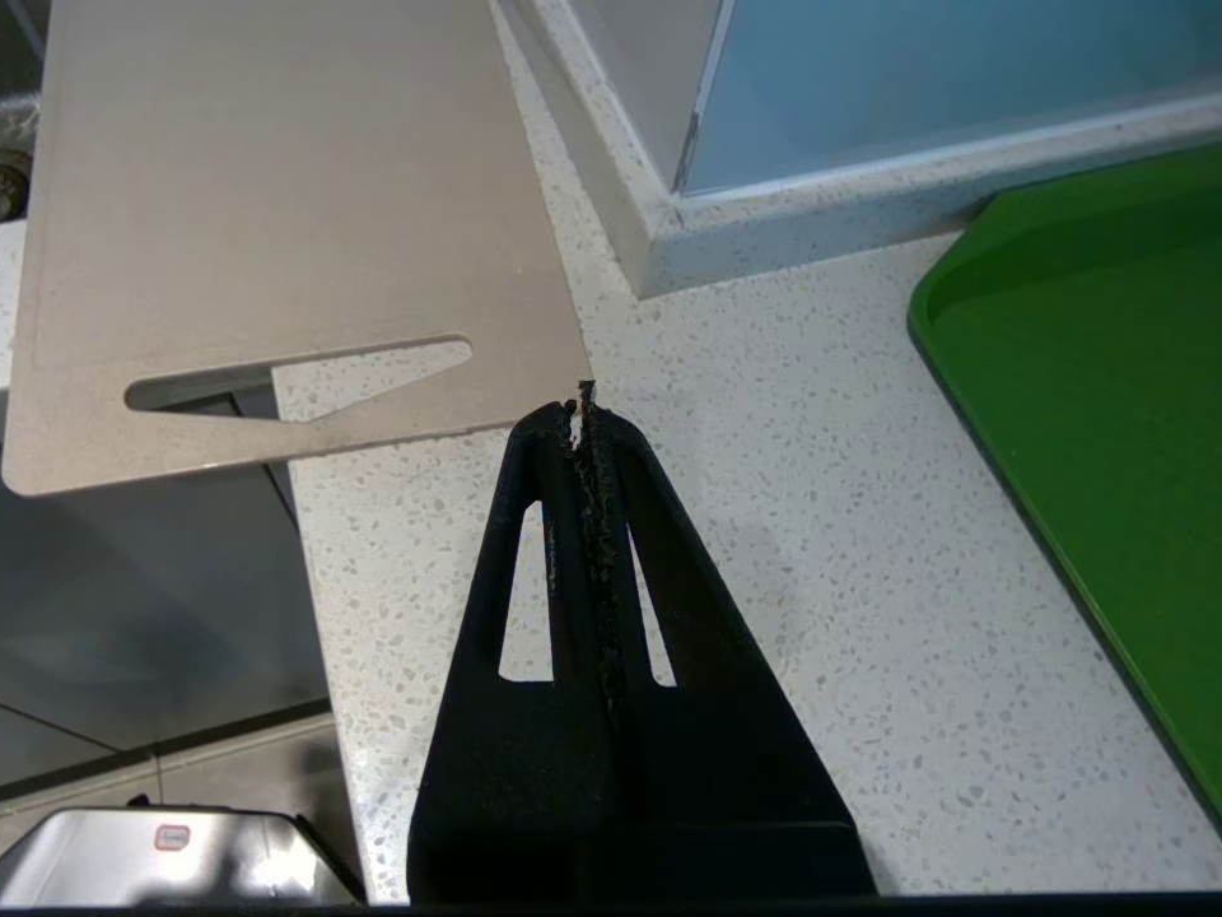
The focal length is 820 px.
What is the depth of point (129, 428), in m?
0.34
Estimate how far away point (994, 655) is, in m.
0.30
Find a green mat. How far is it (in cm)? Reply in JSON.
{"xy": [1143, 422], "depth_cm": 34.3}
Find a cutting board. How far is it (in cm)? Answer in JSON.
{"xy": [275, 204], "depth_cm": 39.0}
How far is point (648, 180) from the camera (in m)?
0.35
